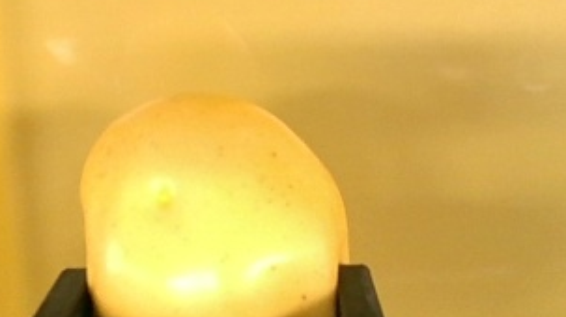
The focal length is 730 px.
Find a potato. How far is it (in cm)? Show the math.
Position in the image: (210, 248)
Endpoints: (92, 298), (335, 293)
Apparent size = sqrt((335 - 92)^2 + (298 - 293)^2) = 243 px
Actual size: about 4.8 cm
Depth = focal length * actual size / apparent size = 730 * 4.8 / 243 = 14.4 cm
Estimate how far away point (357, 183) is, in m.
0.244
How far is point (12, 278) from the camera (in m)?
0.224
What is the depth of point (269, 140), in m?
0.150
